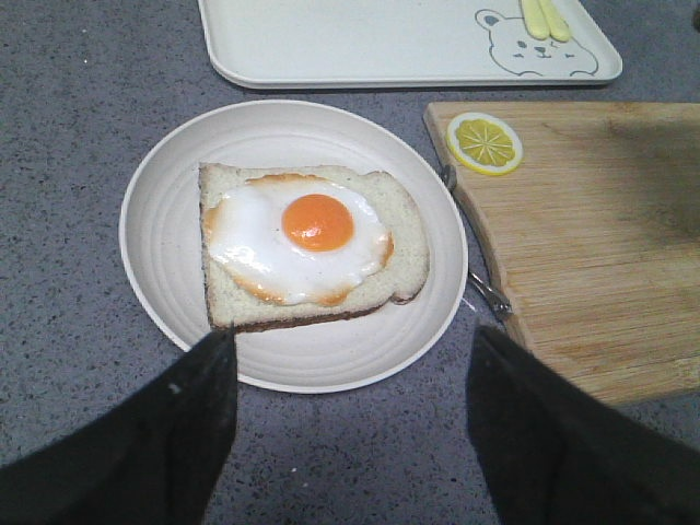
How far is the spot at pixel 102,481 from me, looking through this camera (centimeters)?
6.5cm.
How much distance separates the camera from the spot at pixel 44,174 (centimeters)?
31.9cm.
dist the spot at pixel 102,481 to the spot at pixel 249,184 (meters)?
0.260m.
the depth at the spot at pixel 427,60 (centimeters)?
46.2cm.
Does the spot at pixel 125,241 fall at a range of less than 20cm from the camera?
No.
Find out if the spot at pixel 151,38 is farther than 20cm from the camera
Yes.
